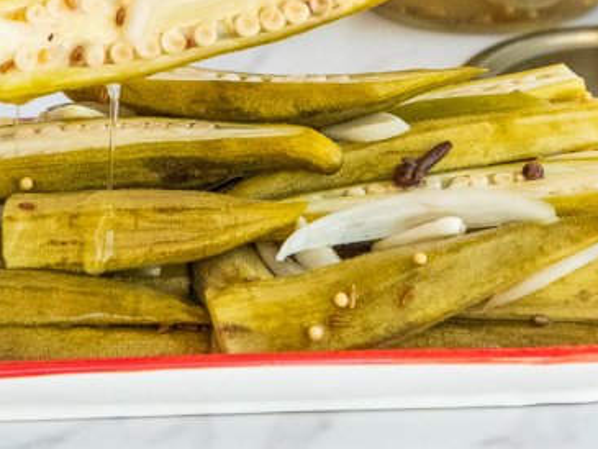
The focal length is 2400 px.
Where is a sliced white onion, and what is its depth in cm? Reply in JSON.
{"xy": [418, 213], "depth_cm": 38.4}
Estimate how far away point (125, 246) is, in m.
0.37
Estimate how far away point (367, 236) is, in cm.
38.3
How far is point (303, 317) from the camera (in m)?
0.36
